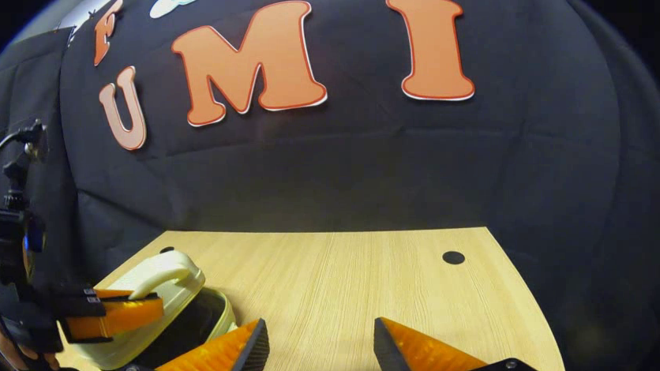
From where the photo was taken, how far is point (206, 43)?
47.1 centimetres

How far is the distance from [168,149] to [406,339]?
773mm

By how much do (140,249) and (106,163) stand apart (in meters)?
0.43

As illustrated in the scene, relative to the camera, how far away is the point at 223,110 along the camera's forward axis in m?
0.55

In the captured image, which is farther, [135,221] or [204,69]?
[135,221]

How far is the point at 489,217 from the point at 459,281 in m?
0.23

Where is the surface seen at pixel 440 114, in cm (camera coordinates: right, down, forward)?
(22.8, -17.2, 46.7)

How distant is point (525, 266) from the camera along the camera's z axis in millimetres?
569

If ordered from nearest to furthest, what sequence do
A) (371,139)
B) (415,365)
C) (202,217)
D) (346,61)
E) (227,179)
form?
1. (415,365)
2. (346,61)
3. (371,139)
4. (227,179)
5. (202,217)

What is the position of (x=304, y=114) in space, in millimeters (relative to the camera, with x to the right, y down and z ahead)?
(-54, -176, 528)

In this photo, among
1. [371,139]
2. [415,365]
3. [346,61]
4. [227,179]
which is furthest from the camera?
[227,179]

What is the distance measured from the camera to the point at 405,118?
1.604ft

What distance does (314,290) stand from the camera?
461 mm

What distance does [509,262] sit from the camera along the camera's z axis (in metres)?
0.44

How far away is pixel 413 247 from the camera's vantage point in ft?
1.84

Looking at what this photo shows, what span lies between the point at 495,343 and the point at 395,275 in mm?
263

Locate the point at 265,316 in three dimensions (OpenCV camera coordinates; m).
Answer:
(-0.119, 0.273, 0.398)

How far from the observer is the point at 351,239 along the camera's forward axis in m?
0.64

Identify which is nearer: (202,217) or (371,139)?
(371,139)

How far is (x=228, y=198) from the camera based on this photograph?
67.7cm

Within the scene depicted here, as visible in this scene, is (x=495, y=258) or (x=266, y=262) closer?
(x=495, y=258)

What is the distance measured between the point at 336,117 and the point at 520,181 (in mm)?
466

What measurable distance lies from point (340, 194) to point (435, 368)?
1.771ft
